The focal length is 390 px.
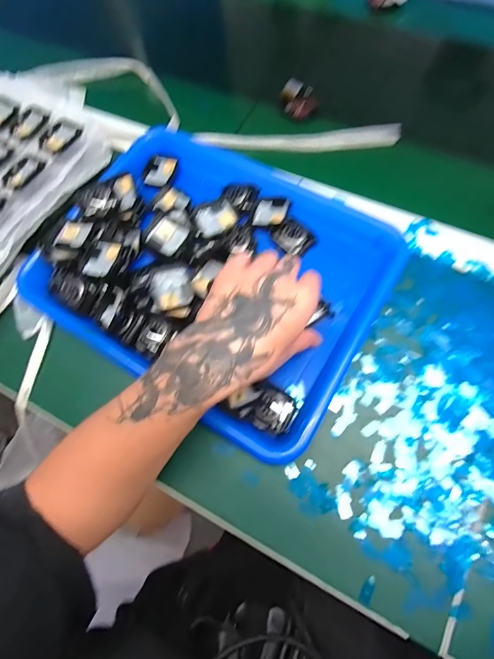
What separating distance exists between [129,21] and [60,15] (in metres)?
0.140

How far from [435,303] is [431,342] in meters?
0.040

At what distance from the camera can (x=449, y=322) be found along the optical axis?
0.358 metres

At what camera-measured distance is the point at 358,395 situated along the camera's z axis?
1.151 ft

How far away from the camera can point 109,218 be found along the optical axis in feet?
1.353

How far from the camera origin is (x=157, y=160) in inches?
17.71

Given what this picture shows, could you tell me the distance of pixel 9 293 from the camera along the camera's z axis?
1.364 feet

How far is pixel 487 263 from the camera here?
0.370 metres

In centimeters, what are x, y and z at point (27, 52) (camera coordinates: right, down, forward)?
(-43.2, -54.7, 73.6)

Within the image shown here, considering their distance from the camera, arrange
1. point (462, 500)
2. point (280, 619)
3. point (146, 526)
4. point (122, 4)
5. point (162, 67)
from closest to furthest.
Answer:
point (462, 500) → point (280, 619) → point (122, 4) → point (162, 67) → point (146, 526)

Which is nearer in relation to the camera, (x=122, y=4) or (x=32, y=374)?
(x=32, y=374)

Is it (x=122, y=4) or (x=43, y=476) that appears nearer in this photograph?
(x=43, y=476)

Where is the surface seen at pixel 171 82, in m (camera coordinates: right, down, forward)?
(-0.191, -0.629, 0.942)

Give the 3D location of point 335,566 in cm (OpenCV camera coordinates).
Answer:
(7.0, 18.2, 31.7)

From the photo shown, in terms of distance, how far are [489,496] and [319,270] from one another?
9.32 inches

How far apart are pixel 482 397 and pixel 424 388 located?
4.8 centimetres

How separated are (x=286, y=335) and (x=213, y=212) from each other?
7.47 inches

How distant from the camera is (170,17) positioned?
2.729 feet

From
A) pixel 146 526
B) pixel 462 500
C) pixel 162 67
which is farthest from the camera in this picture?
pixel 146 526

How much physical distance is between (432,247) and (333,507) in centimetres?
26.2

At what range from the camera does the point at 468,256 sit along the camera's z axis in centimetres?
37.5

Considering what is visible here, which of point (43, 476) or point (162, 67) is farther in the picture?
point (162, 67)

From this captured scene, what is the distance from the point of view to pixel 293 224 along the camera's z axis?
39.3cm
